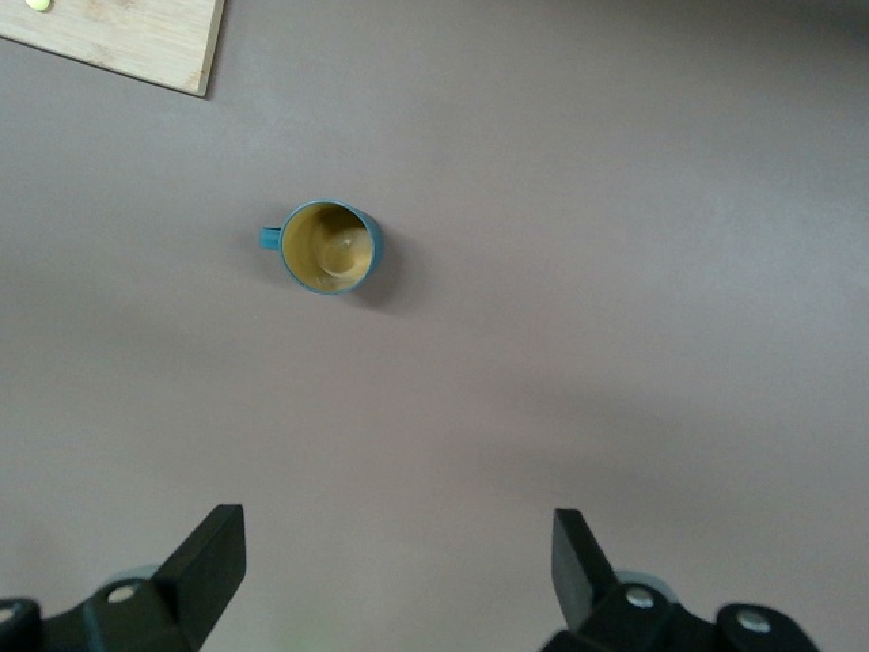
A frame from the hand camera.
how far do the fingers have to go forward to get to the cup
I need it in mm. 393 millimetres
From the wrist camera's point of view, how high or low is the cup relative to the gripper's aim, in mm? 102 millimetres up
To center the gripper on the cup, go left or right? left
